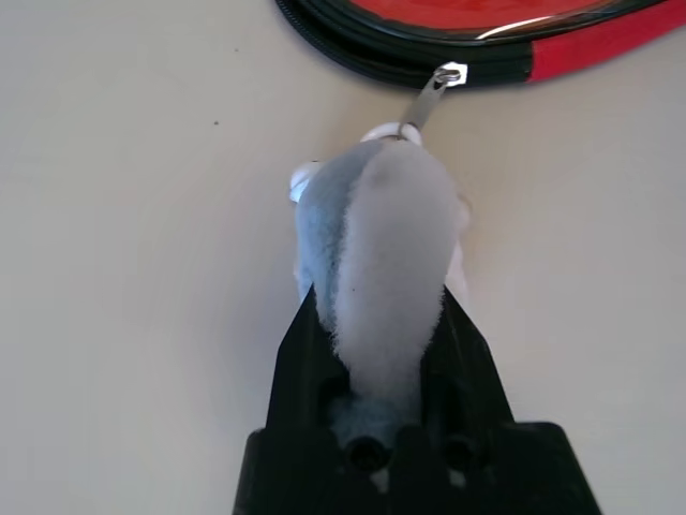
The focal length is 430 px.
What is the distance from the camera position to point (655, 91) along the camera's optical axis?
0.564ft

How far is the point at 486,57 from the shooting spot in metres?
0.170

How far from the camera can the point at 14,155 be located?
0.212 meters

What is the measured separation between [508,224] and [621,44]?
83 millimetres

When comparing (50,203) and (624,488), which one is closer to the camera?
(624,488)

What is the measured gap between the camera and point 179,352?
0.599ft

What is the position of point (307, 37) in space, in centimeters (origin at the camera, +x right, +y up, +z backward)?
(-1.7, 10.2, -19.2)

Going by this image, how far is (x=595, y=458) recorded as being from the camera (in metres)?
0.152

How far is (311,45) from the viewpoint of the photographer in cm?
19.8

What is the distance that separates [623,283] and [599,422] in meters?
0.053

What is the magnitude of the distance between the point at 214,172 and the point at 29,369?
123mm

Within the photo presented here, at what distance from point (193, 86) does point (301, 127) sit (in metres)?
0.060

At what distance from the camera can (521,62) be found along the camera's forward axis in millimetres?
168

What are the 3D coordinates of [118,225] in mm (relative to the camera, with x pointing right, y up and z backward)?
(-105, 16, -197)

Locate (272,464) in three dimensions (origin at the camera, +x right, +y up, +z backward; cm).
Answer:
(-1.0, -3.0, -6.1)

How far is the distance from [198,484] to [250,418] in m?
0.034

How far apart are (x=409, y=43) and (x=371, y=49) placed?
1.7 centimetres

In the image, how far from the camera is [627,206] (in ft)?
0.545

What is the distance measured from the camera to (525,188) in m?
0.173
